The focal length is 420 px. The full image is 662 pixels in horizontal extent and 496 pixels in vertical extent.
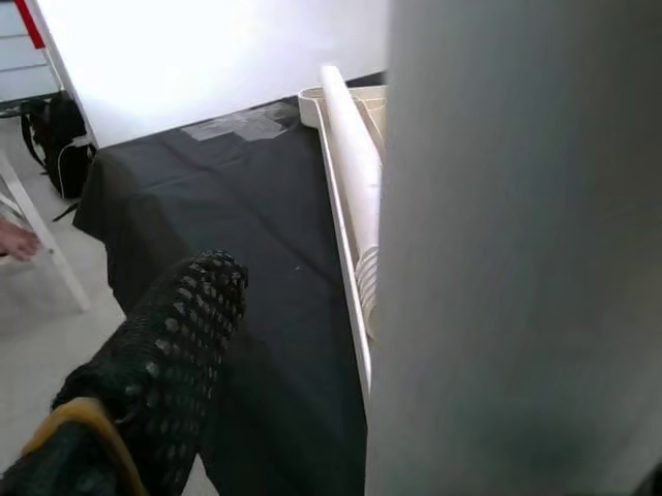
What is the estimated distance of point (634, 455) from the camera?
0.062 m

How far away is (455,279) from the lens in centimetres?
5.6

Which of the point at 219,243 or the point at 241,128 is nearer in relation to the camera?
the point at 219,243

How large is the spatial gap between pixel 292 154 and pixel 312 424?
10.69 inches

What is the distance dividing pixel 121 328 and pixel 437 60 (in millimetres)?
62

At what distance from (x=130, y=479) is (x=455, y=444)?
0.164 ft

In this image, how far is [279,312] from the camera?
200 mm

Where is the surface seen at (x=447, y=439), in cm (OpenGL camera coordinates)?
(1.9, -3.3, -6.8)

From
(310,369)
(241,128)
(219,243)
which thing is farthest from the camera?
(241,128)

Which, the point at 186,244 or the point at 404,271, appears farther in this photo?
the point at 186,244

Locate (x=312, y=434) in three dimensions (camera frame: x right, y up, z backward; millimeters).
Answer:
(-7, -71, -149)

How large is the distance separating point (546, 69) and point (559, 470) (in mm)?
61

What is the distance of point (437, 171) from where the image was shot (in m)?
0.055

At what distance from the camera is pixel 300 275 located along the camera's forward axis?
22.5cm

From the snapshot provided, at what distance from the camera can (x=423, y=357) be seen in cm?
6.5

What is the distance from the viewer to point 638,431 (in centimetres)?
5.9

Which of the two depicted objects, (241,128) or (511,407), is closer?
(511,407)

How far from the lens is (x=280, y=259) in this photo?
0.780 ft

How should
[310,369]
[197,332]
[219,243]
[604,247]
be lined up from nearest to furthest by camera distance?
[604,247] → [197,332] → [310,369] → [219,243]

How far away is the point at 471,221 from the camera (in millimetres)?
52

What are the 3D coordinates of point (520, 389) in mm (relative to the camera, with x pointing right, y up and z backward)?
(27, -21, -58)

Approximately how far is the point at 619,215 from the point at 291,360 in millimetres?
150

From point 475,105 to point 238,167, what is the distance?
13.03 inches
